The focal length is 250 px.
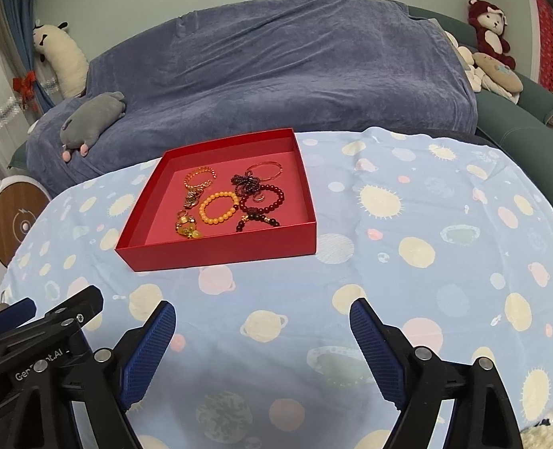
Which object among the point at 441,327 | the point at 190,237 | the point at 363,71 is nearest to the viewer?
the point at 441,327

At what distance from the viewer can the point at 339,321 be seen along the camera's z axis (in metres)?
0.21

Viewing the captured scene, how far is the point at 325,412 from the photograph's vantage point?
157 millimetres

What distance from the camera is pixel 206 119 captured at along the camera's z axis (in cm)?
85.1

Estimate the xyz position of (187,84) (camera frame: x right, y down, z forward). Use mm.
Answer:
(-447, -740, 1080)

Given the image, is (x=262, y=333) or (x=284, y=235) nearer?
(x=262, y=333)

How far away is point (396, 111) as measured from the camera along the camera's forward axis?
83.0 centimetres

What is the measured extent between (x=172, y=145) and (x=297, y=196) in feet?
2.41

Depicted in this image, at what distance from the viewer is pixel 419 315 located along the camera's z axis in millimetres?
204

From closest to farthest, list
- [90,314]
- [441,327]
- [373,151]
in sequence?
[90,314] → [441,327] → [373,151]

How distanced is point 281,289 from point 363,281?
0.09 metres

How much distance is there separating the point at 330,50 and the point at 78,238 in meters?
1.26

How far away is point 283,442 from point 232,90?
113.4cm

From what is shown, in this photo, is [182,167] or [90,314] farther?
[182,167]

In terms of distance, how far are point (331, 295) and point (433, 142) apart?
41.5cm

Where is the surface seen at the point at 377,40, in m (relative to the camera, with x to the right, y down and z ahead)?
(0.539, -0.968, 0.949)

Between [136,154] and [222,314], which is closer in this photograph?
[222,314]

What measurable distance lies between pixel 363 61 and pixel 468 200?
1030mm

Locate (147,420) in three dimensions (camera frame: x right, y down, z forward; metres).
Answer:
(-0.120, 0.184, 0.155)

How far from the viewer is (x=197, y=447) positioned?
5.48 inches

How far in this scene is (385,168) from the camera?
37.5cm

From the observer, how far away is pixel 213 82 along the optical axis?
1.07 m

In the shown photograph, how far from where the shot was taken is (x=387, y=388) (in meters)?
0.06
